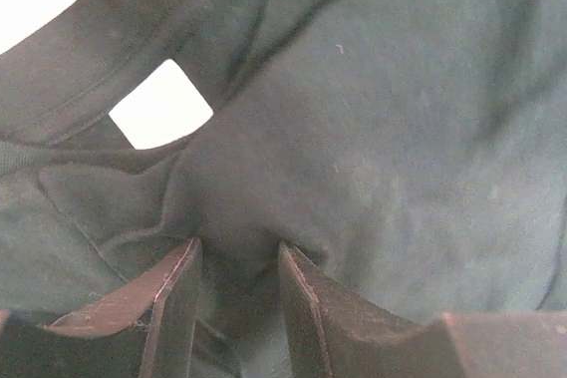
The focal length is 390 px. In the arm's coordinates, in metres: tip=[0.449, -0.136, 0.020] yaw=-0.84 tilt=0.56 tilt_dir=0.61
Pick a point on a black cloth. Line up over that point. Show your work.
Black cloth: at (384, 135)
Spot straight below the gripper: (236, 248)
Gap right in the picture: about 0.054 m
Gap up in the picture: about 0.043 m
Picture right, in the arm's axes = (cos(yaw), sin(yaw)) = (cos(-0.84), sin(-0.84)) = (0.667, -0.745)
Picture up, in the arm's axes = (-sin(yaw), cos(yaw)) = (0.745, 0.667)
Move = gap right * picture right + gap up * picture up = 0.054 * (0.667, -0.745) + 0.043 * (0.745, 0.667) = (0.068, -0.012) m
New position = tip + move = (0.449, -0.136) + (0.068, -0.012) = (0.517, -0.148) m
Length of the move = sqrt(0.068^2 + (-0.012)^2) = 0.069 m
Lined up before the move (within 0.02 m)? 0.069 >= 0.02, so no
